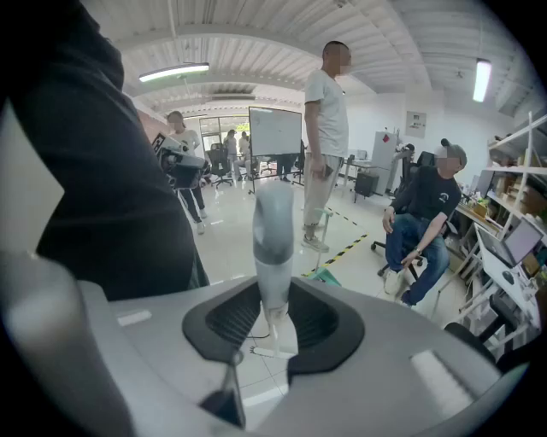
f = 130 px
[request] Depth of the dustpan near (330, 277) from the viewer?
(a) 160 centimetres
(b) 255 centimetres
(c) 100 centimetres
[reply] c
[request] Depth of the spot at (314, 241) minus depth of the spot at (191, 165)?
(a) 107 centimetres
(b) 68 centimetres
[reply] a
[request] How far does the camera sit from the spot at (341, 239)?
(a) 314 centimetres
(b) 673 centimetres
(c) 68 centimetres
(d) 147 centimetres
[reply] d
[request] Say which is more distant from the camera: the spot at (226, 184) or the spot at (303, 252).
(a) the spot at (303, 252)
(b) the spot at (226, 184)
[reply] b
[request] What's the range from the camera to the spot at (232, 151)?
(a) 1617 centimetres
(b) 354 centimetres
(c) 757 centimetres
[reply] b
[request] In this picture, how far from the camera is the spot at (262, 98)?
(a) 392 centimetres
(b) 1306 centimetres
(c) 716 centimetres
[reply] a
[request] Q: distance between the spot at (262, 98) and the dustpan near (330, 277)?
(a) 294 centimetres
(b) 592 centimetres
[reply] b
